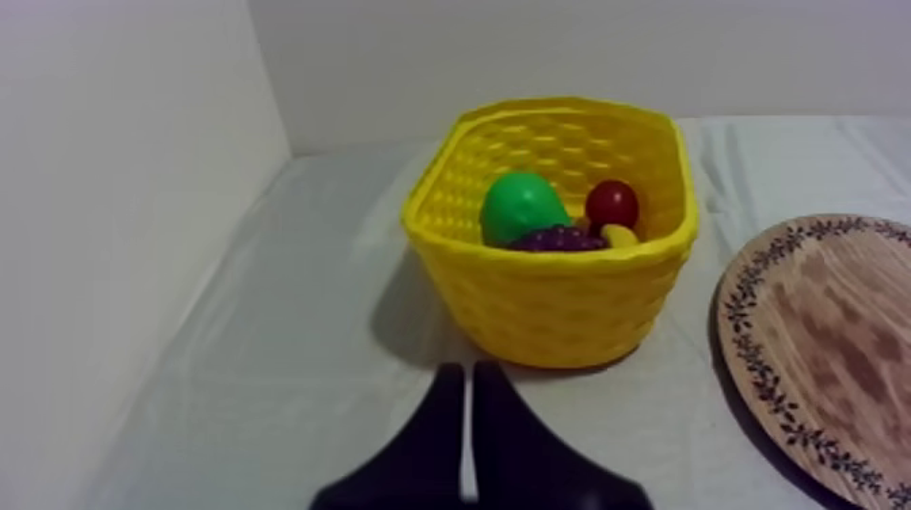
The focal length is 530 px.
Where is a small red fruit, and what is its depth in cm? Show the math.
Pixel: (612, 204)
Endpoints: (585, 212), (637, 200)
Span in pixels = sqrt((637 - 585)^2 + (212 - 200)^2) = 53 px
Real span ≈ 4.8 cm
Distance = focal length * real span / span in pixels = 530 * 4.8 / 53 = 48.0 cm
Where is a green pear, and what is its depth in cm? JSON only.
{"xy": [523, 205], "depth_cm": 38.6}
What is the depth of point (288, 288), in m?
0.490
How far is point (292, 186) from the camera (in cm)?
67.1
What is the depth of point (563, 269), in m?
0.288
